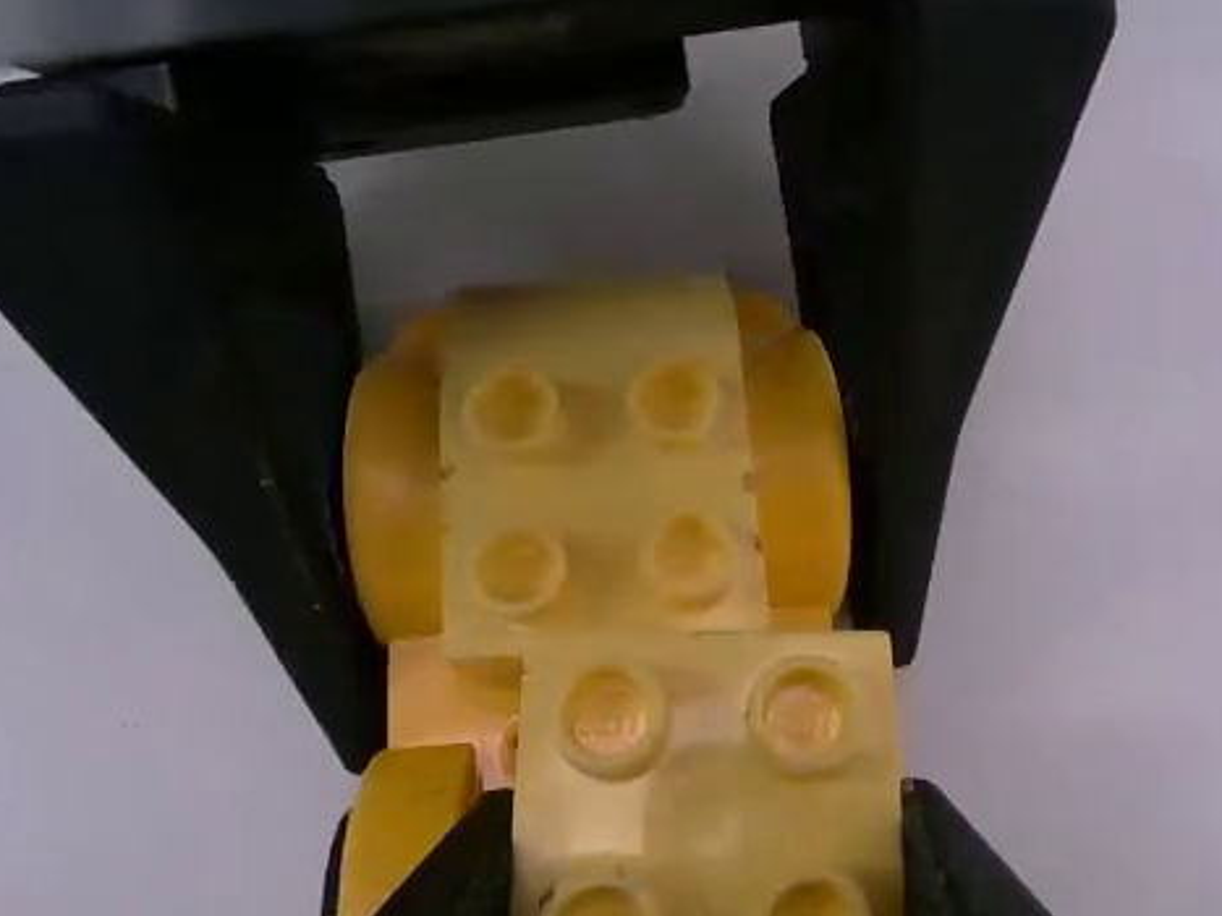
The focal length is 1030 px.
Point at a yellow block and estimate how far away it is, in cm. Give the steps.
Location: (710, 901)
Opposite edges: (516, 858), (898, 858)
Apparent size = 898 − 516 = 382 px
True size ≈ 3.0 cm
Distance from the camera = focal length × true size ÷ apparent size = 1030 × 3.0 ÷ 382 = 8.1 cm
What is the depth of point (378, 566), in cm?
10.4
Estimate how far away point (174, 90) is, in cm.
9.2
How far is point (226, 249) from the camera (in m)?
0.095
